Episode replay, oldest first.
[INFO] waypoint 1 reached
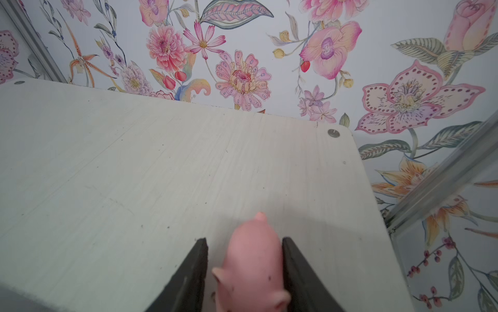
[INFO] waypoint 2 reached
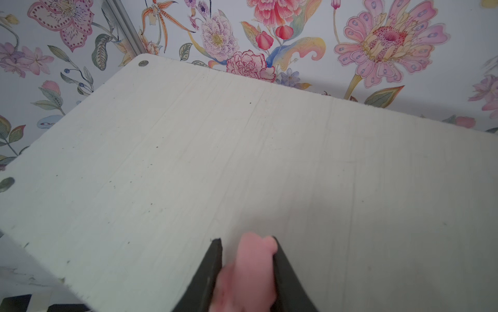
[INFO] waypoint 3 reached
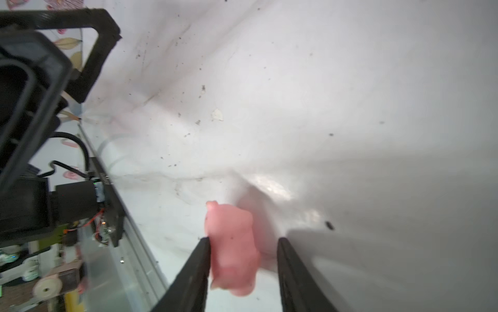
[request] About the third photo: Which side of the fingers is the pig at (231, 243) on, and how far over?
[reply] left by 0.2 inches
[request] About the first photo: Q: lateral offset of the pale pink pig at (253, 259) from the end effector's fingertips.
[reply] right by 0.2 inches
